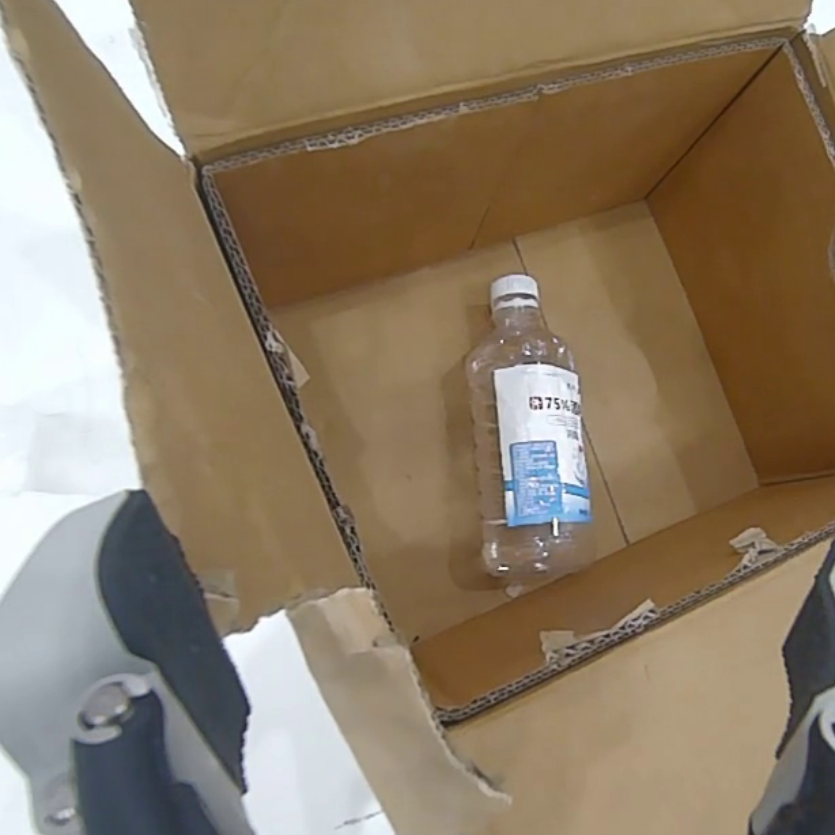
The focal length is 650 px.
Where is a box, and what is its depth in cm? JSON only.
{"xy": [452, 41], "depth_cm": 24.8}
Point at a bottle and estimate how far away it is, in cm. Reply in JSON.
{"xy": [525, 395], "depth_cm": 36.7}
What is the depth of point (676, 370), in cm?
46.3
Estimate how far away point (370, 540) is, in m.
0.40
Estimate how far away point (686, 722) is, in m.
0.26
